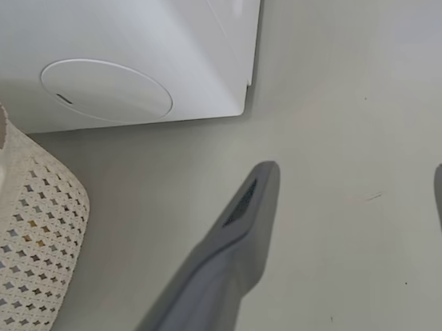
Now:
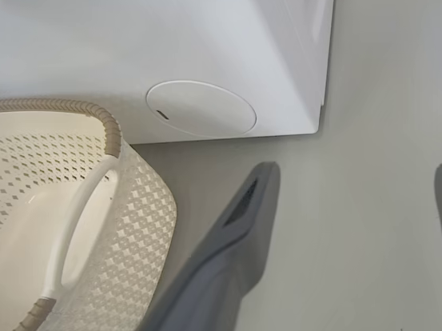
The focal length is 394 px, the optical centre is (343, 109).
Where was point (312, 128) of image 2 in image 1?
[237, 110]
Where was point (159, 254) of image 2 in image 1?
[69, 253]
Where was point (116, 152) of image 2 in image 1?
[0, 142]
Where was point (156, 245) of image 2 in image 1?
[63, 243]
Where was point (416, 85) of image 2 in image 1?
[349, 62]
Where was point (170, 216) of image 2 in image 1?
[82, 211]
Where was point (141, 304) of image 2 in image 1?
[49, 309]
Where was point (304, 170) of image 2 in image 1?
[231, 155]
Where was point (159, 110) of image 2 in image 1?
[59, 93]
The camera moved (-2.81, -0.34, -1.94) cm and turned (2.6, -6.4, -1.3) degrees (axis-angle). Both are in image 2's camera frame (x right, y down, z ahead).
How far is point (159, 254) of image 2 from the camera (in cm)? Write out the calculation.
Same point in image 1: (69, 253)
Lens distortion: too large to triangulate
Estimated depth ~ 37.2 cm
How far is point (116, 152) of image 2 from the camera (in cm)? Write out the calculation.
Same point in image 1: (0, 142)
Lens distortion: too large to triangulate
Estimated depth ~ 31.4 cm
